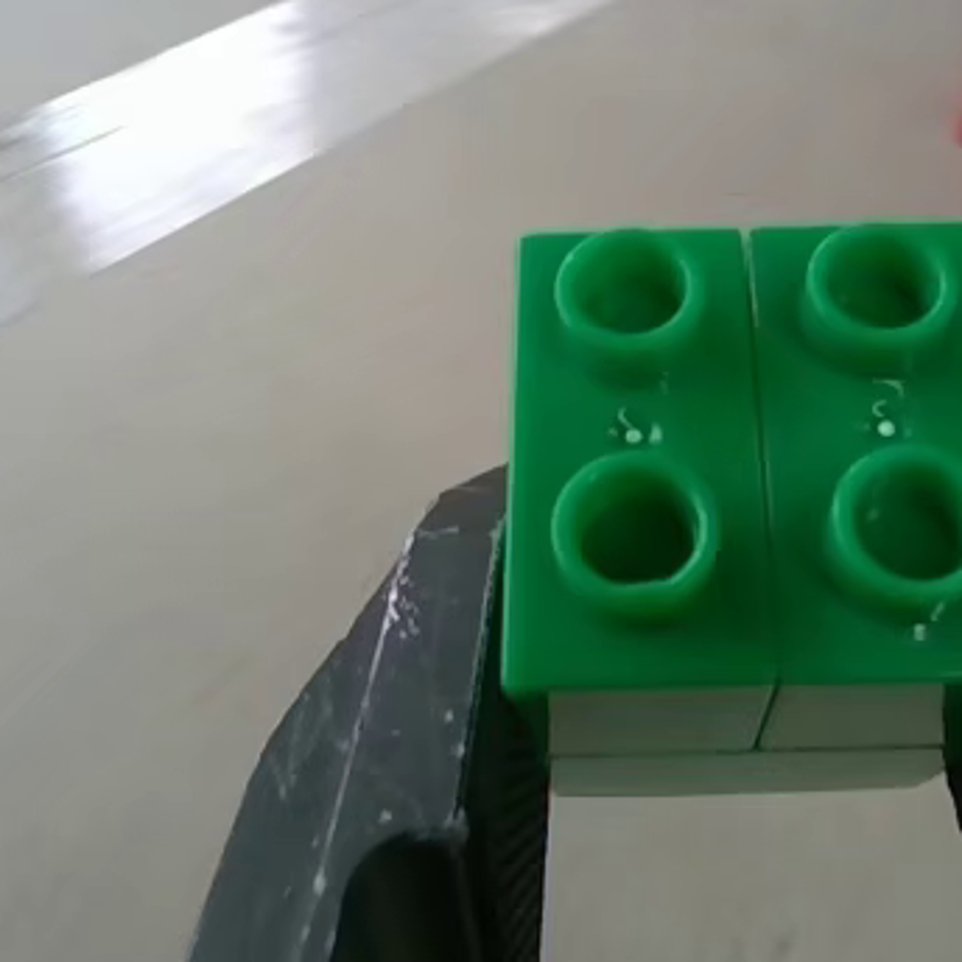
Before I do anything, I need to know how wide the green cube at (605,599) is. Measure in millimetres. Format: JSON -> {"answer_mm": 16}
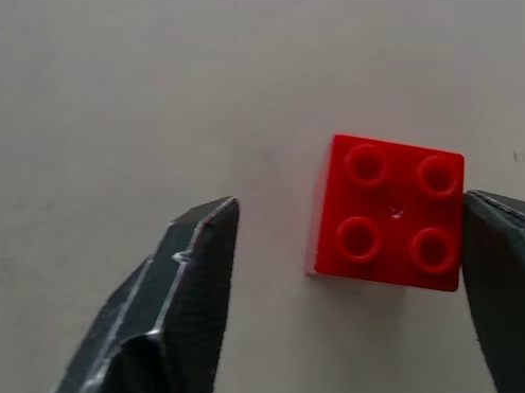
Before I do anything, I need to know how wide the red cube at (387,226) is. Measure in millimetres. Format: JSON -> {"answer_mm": 33}
